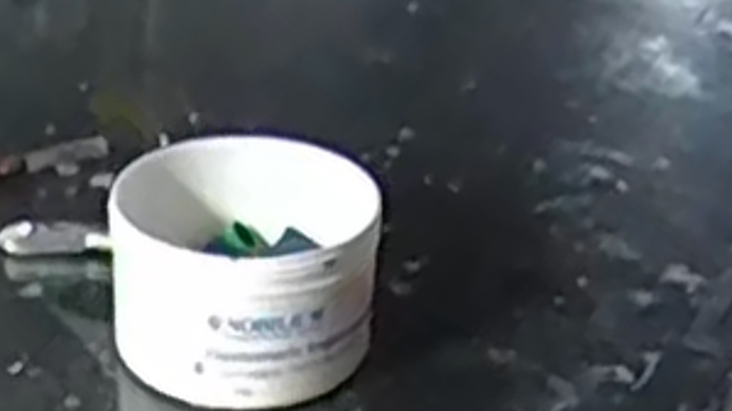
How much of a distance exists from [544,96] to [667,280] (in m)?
0.183

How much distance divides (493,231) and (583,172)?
7.1cm

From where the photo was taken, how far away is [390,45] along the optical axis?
82.6cm

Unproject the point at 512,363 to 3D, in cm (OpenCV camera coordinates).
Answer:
(5.2, 5.7, 56.4)

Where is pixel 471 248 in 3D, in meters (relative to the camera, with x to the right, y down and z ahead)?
(0.041, 0.017, 0.623)

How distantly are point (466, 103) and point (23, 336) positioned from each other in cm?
28.5

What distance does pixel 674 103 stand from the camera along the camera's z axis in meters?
0.775

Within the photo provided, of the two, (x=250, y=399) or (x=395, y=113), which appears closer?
(x=250, y=399)

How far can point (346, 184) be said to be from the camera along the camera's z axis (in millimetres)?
562

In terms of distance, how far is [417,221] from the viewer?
64.6 cm

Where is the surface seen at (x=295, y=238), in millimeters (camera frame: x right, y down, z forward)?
(-27, 12, 586)

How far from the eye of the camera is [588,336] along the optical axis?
1.915ft

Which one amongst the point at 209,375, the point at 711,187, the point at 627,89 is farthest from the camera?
the point at 627,89

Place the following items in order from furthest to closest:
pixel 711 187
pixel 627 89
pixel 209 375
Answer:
pixel 627 89
pixel 711 187
pixel 209 375

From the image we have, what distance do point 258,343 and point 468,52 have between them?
36.0 centimetres

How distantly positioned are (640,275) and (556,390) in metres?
0.094

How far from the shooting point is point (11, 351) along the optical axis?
558mm

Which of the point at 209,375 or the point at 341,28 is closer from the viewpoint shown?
the point at 209,375

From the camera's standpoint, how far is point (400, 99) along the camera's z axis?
2.512 ft

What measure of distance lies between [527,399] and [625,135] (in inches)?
8.93

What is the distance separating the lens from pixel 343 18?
0.826 meters

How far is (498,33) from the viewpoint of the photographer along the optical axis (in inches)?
34.27
